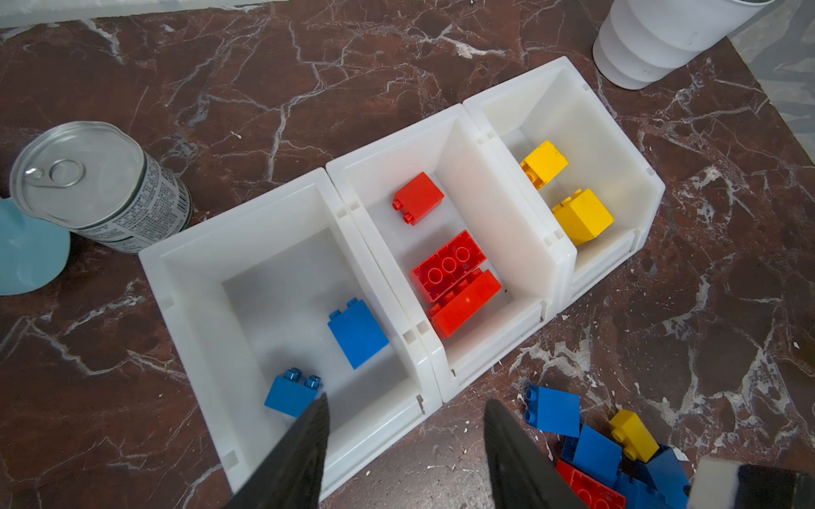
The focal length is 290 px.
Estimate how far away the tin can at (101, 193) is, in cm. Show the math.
Real span ≈ 7.2 cm
Edge pixels: (84, 236), (125, 134)
Span in pixels = sqrt((125 - 84)^2 + (236 - 134)^2) = 110 px
Depth = focal length * real span / span in pixels = 290 * 7.2 / 110 = 19.0 cm
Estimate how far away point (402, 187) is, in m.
0.28
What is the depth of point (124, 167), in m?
0.20
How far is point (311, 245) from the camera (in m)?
0.26
